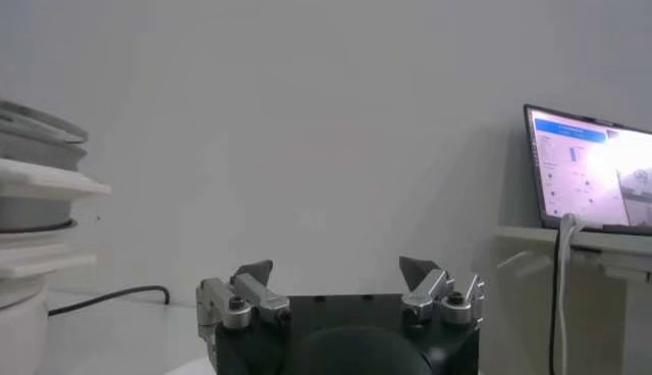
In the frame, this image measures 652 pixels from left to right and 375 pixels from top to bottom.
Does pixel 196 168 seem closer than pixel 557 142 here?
Yes

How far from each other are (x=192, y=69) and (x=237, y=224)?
0.977ft

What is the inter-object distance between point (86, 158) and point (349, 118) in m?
0.48

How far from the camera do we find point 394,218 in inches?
26.68

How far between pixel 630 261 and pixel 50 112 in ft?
3.22

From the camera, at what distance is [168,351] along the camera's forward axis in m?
0.40

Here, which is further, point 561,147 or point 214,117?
point 561,147

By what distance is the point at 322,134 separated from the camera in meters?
0.66

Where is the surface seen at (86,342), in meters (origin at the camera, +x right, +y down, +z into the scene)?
(-0.284, 0.175, 0.390)

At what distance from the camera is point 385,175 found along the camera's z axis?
67.9cm

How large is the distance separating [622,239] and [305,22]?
2.041 feet

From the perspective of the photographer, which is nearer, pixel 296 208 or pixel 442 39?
pixel 296 208

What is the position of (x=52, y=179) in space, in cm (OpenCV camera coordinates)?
(-19.3, -0.9, 23.3)

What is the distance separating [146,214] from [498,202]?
70.5 cm

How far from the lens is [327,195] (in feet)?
2.15

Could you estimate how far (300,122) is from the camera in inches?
25.58

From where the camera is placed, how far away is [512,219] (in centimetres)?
73.0

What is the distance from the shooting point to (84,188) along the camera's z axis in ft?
0.86

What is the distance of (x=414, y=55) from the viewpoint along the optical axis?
702 mm

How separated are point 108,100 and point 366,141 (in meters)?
0.48

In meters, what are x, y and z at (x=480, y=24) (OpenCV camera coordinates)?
(0.337, -0.373, 0.737)
